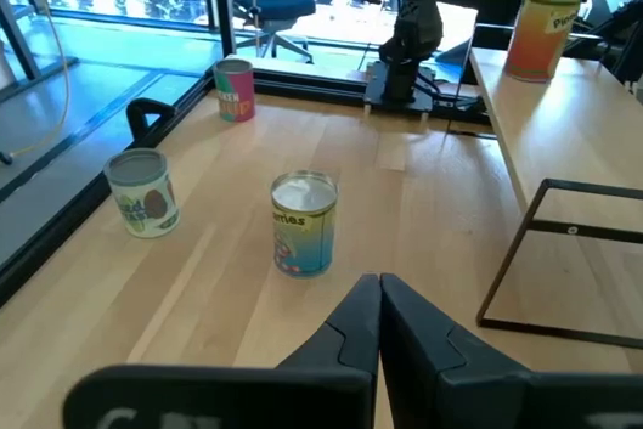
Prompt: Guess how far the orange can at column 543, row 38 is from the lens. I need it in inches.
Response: About 20 in.

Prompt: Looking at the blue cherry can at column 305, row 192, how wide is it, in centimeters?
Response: Probably around 6 cm.

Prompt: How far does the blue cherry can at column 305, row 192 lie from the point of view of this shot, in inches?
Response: It's roughly 16 in from the lens.

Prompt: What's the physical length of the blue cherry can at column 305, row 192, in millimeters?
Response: 116 mm, roughly.

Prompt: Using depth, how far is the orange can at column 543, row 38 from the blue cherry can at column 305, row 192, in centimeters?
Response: About 38 cm.

